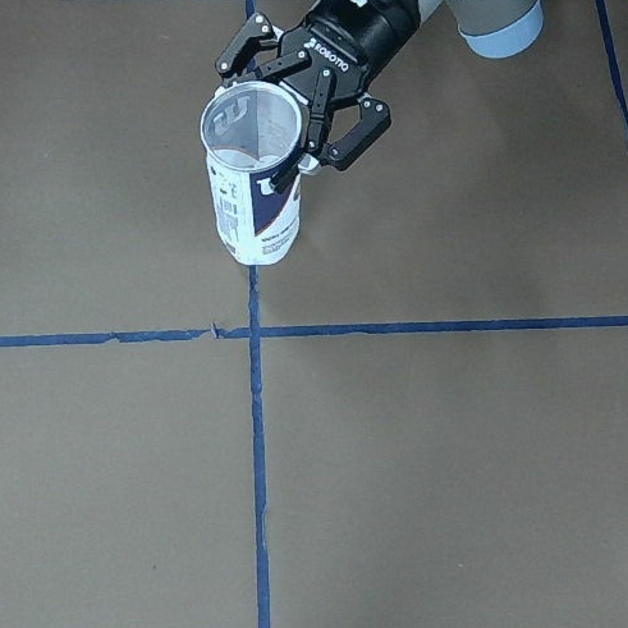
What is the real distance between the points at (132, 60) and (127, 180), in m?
0.150
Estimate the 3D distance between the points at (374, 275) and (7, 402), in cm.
36.0
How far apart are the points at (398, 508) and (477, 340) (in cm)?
17.4
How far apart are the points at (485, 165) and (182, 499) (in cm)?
44.8
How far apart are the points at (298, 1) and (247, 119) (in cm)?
31.9
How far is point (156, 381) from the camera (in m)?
0.810
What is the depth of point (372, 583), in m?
0.750
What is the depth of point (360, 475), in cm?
78.7
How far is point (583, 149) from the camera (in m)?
0.930
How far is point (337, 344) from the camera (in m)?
0.833
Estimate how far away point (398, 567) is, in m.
0.757
